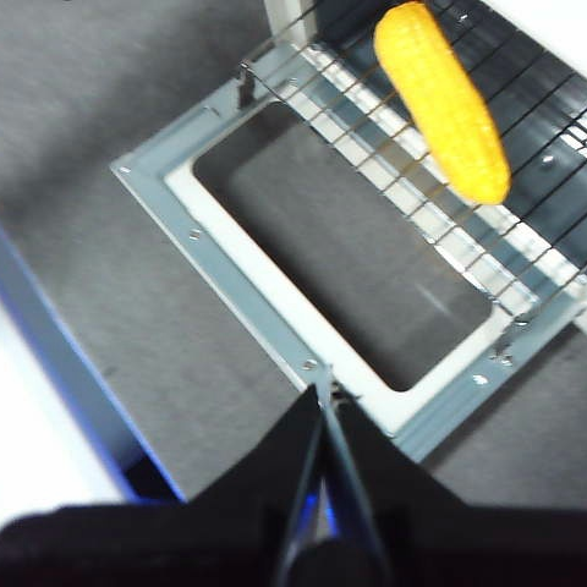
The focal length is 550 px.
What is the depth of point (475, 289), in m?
0.392
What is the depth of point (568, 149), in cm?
40.7
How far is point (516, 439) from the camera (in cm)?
35.7
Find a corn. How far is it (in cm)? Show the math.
Location: (416, 55)
Edges: (415, 122), (474, 89)
Size in pixels = √((474 − 415)² + (122 − 89)²) = 68 px
Real size ≈ 4.0 cm
Distance from the camera = focal length × real size / size in pixels = 550 × 4.0 / 68 = 32.4 cm
